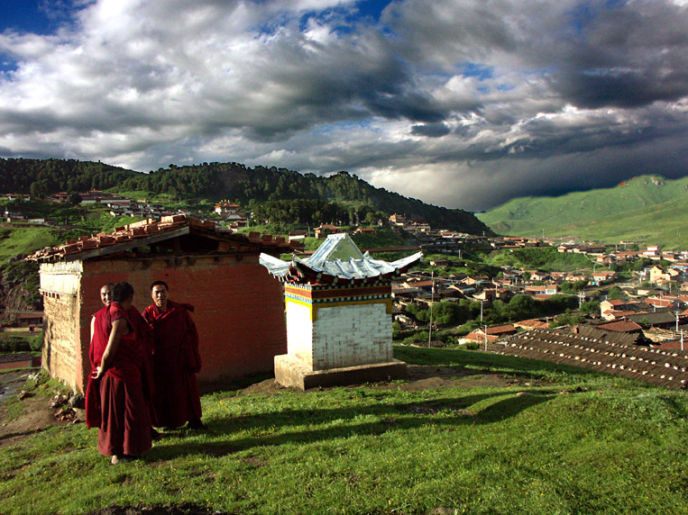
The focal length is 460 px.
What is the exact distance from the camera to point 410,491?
4.66 m

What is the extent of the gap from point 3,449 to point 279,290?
713cm

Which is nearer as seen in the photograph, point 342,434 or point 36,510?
point 36,510

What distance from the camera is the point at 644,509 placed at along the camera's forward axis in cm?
430

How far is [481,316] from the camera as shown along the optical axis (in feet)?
181

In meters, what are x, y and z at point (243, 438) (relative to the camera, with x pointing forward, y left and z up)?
(6.51, 1.40, -2.55)

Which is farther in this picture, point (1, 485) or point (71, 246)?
point (71, 246)

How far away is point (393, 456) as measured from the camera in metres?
5.61

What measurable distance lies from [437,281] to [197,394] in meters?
67.7

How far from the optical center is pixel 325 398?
8.75 m

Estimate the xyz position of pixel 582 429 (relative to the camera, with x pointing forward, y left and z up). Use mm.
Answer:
(6357, -3277, -2371)

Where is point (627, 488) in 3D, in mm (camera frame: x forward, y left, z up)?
(4666, -2851, -2331)

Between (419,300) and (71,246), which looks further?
(419,300)

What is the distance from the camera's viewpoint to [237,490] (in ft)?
15.8

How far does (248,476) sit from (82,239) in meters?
10.2

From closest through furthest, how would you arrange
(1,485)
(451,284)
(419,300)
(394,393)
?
(1,485), (394,393), (419,300), (451,284)

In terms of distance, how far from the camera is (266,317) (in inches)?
520

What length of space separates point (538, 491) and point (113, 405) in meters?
4.87

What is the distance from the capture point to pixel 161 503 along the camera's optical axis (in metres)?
4.58

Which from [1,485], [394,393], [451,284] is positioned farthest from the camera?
[451,284]

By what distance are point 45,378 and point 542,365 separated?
16282 mm

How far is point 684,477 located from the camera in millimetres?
4922

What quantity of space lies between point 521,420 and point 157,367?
540cm
